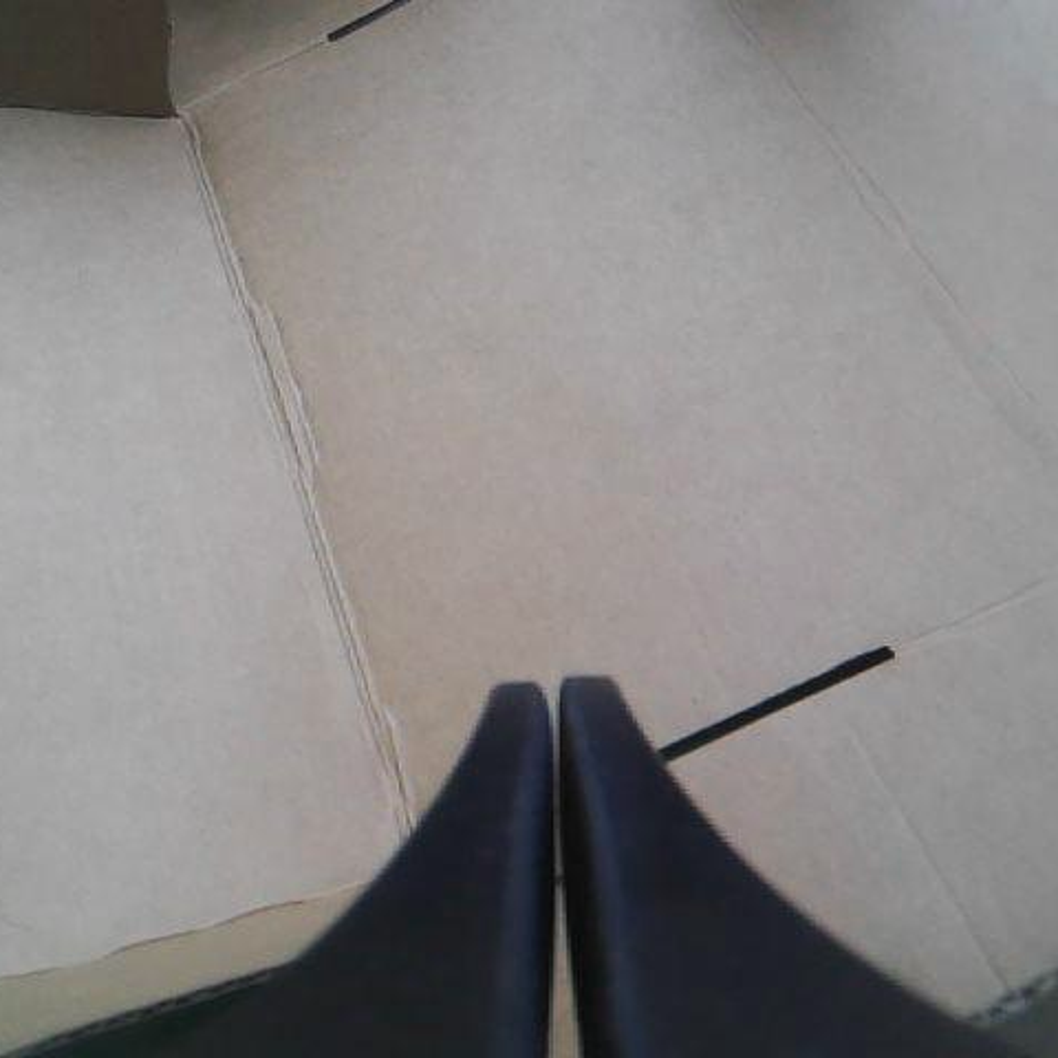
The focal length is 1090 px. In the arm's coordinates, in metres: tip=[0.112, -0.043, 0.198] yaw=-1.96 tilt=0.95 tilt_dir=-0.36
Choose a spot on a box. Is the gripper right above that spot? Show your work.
Box: pixel (616, 375)
Spot straight below the gripper: (581, 988)
Offset right in the picture ~ 0.018 m
Offset up in the picture ~ 0.170 m
Picture right, in the arm's axes = (cos(yaw), sin(yaw)) = (cos(-1.96), sin(-1.96)) = (-0.379, -0.925)
Picture up, in the arm's axes = (-sin(yaw), cos(yaw)) = (0.925, -0.379)
Move = offset right * picture right + offset up * picture up = 0.018 * (-0.379, -0.925) + 0.170 * (0.925, -0.379) = (0.150, -0.081) m
Goal = tip + move = (0.112, -0.043) + (0.150, -0.081) = (0.262, -0.124) m
Distance to move = sqrt(0.150**2 + (-0.081)**2) = 0.170 m
Lined up (within 0.02 m)? 0.170 >= 0.02, so no
